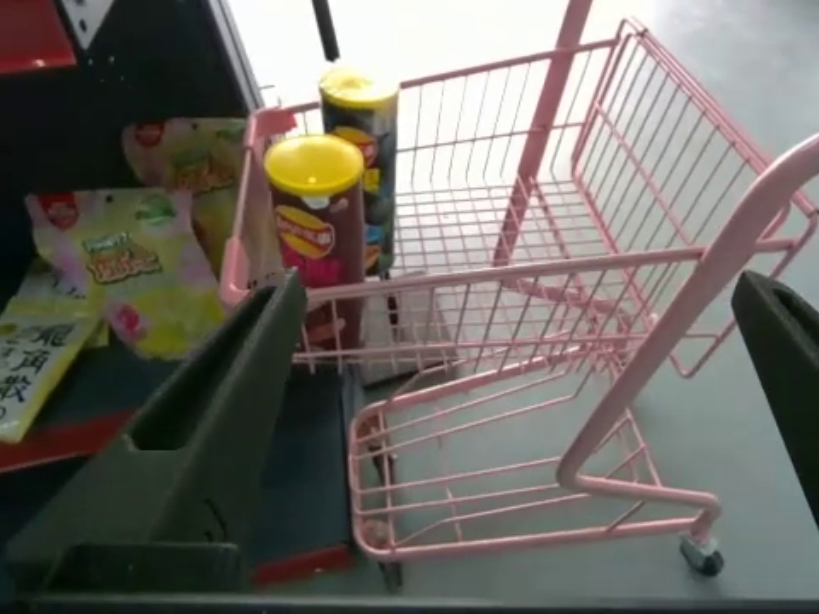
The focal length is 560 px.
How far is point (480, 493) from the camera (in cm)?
105.3
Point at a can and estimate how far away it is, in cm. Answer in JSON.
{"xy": [360, 99], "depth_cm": 46.8}
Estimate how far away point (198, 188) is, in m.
0.68
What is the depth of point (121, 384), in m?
0.64
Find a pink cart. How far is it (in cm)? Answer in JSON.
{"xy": [546, 121], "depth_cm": 74.3}
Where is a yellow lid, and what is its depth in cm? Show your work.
Pixel: (311, 162)
Opposite edges: (265, 166), (362, 166)
Size in pixels = 362 - 265 = 97 px
Physical size ≈ 6.6 cm
Distance = focal length * physical size / size in pixels = 560 * 6.6 / 97 = 38.1 cm
